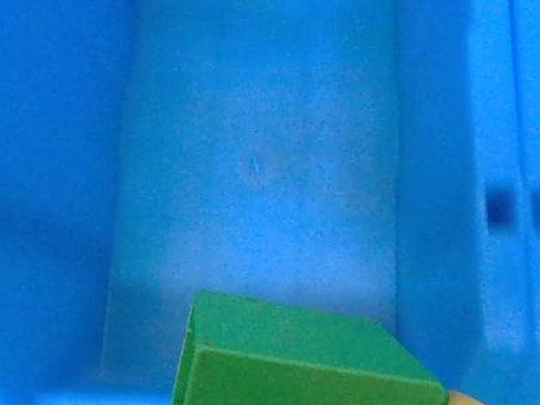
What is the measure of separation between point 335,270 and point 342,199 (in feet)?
0.11

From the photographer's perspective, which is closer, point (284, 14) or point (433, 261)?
point (433, 261)

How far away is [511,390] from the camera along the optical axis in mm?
124

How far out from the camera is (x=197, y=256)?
23.7 centimetres

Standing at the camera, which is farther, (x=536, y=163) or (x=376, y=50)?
(x=376, y=50)

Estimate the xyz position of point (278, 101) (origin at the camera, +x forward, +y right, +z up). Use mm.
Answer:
(254, 4, 47)

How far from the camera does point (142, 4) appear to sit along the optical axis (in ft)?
0.89

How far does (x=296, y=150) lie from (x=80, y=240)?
0.10 m

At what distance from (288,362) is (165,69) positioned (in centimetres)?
21.2

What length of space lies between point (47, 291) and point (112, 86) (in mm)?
100

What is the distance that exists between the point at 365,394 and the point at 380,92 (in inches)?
7.65

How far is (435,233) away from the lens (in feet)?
0.54

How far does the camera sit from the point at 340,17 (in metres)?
0.26

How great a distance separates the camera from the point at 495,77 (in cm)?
13.1

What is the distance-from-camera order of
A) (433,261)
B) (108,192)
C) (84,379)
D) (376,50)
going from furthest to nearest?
1. (376,50)
2. (108,192)
3. (84,379)
4. (433,261)

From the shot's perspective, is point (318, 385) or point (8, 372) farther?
point (8, 372)

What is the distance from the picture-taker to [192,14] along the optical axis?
26.8 cm

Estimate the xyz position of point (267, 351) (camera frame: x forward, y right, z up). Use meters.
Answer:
(0.077, 0.000, -0.022)

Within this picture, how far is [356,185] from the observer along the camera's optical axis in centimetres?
24.0

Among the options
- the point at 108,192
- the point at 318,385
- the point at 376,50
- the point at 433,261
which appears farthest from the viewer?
the point at 376,50

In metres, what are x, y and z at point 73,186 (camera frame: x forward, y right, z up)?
(0.204, -0.074, 0.006)

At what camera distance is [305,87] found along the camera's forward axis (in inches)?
10.03
